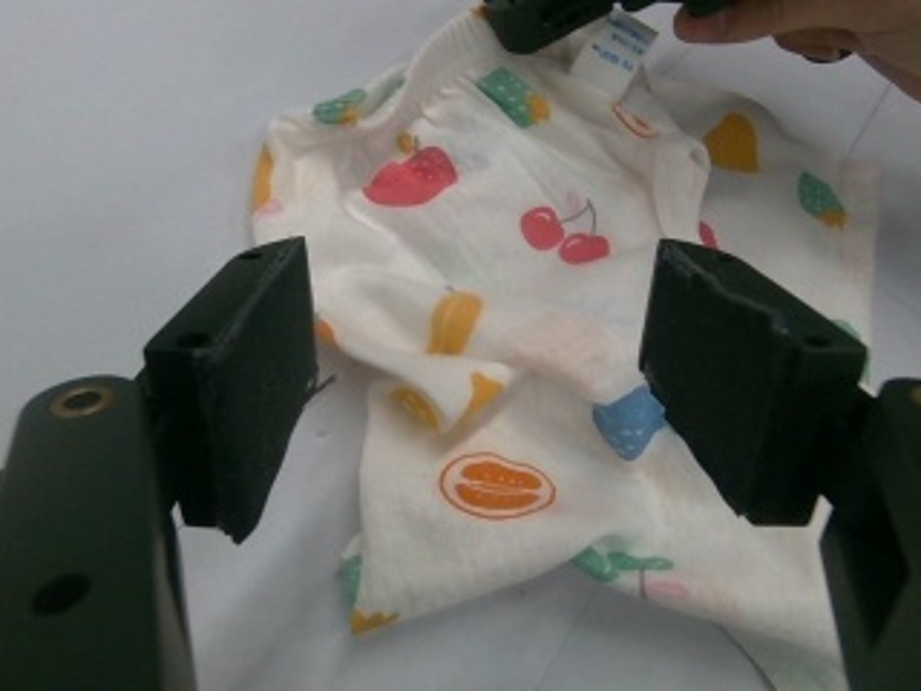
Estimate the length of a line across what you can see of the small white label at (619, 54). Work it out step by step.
Actual size ≈ 2.2 cm
Edges: (587, 38), (641, 65)
Apparent size = sqrt((641 - 587)^2 + (65 - 38)^2) = 60 px
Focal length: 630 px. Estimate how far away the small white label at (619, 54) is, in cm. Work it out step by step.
Depth = focal length * actual size / apparent size = 630 * 2.2 / 60 = 23.1 cm
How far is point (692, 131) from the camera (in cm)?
27.0
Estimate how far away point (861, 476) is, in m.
0.073
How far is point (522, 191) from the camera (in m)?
0.213
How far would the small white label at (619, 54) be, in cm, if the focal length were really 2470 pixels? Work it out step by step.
Depth = focal length * actual size / apparent size = 2470 * 2.2 / 60 = 90.6 cm
